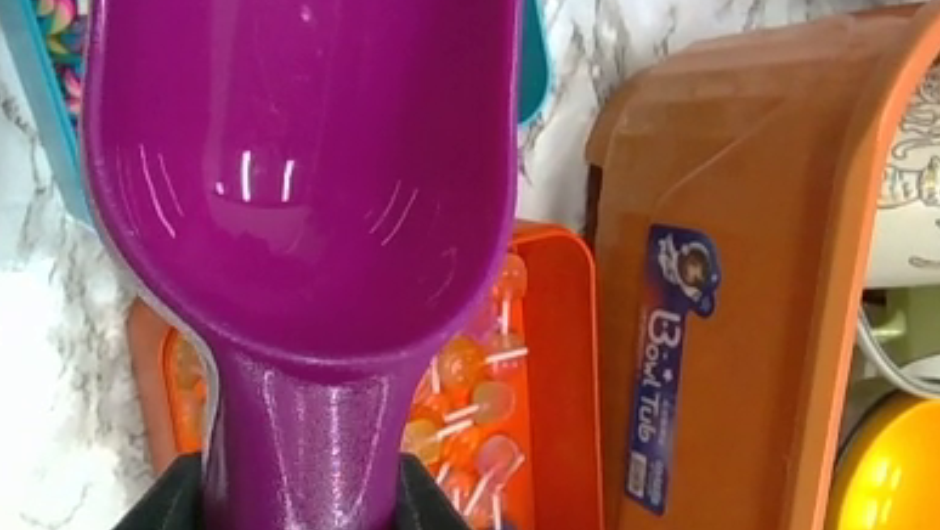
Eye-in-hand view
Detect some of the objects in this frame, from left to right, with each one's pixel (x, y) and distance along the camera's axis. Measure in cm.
orange lollipop: [421, 436], 43.0 cm
orange lollipop: [460, 361], 43.0 cm
orange lollipop: [504, 348], 44.3 cm

